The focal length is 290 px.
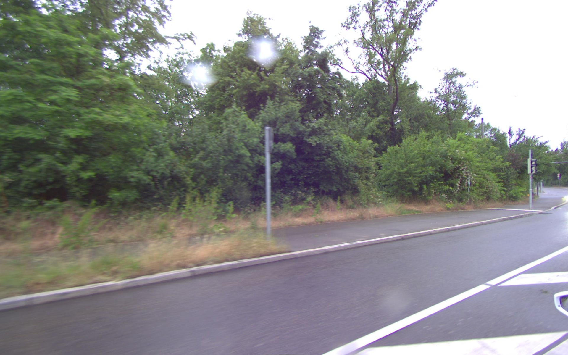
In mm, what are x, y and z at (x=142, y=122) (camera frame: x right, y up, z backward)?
(-4945, 1893, -10048)

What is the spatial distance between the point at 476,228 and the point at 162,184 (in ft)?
36.4

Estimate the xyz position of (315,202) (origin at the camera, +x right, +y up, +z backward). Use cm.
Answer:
(127, -96, -1263)

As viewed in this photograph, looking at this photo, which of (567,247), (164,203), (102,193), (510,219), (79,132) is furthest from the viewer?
(510,219)

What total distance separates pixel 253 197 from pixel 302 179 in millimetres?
2729

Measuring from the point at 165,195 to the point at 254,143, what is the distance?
4339mm

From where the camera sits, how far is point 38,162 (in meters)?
9.28

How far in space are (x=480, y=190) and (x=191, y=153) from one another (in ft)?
68.1

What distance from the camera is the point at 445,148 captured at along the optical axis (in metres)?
18.1

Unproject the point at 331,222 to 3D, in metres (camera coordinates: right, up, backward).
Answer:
(1.98, -1.80, -12.76)

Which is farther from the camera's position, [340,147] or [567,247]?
[340,147]

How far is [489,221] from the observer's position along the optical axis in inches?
483

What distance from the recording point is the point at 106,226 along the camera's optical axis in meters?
9.64

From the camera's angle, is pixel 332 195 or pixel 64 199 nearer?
pixel 64 199

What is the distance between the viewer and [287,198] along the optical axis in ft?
47.8

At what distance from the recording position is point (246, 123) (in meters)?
11.8

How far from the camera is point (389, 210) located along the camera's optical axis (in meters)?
15.3

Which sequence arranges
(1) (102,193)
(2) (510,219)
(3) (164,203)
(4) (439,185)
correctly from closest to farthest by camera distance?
1. (3) (164,203)
2. (1) (102,193)
3. (2) (510,219)
4. (4) (439,185)

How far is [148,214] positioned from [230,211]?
356 centimetres

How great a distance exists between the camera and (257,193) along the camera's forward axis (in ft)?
44.6

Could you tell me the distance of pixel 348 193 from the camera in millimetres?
16489

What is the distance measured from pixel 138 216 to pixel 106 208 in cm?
135

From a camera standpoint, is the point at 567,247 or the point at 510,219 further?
the point at 510,219
